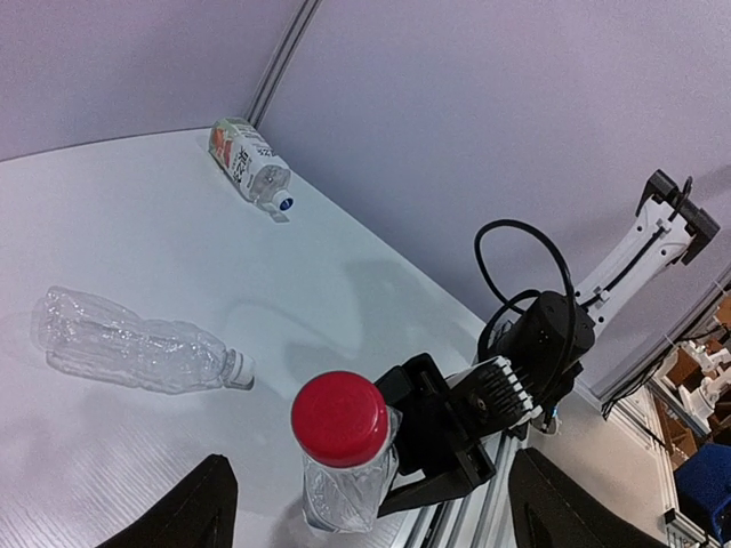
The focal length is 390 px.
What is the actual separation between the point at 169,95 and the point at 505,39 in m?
0.596

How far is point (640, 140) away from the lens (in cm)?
53.8

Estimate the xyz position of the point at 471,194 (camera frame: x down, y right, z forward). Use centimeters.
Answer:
(-13.6, 21.0, 69.9)

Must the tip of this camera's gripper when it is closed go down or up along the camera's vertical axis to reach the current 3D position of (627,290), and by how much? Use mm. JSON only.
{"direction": "up", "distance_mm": 29}

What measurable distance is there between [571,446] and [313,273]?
1.707 ft

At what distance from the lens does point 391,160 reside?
0.737 meters

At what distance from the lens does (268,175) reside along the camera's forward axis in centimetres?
59.6

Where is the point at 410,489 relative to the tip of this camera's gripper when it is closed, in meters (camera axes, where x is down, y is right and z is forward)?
(0.084, 0.032, 0.120)

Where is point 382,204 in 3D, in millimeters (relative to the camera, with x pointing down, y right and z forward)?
(-126, 48, 776)

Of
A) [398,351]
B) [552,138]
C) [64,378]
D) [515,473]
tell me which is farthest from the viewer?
[552,138]

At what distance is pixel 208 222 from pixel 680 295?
85.2 centimetres

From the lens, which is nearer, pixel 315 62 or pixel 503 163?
pixel 503 163

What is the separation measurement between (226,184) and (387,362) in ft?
1.270

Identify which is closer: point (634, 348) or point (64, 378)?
point (64, 378)

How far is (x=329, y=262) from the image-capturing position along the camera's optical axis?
60.8 cm

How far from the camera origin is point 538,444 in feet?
1.699

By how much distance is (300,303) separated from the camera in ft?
1.670

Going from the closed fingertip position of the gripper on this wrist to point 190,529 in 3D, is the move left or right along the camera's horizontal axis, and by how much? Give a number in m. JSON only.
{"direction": "left", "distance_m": 0.036}

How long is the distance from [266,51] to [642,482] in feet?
3.813

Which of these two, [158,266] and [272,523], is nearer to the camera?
[272,523]

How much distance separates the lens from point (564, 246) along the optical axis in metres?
0.658

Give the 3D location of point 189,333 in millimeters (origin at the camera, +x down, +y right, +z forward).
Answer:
(62, -159, 343)

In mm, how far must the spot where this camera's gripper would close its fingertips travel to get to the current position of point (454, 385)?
182

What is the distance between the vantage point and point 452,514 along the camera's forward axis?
0.370m

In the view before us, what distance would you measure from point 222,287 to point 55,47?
0.400m

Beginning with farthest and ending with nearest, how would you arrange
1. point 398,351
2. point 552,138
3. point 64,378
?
point 552,138
point 398,351
point 64,378

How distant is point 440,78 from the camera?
0.645 metres
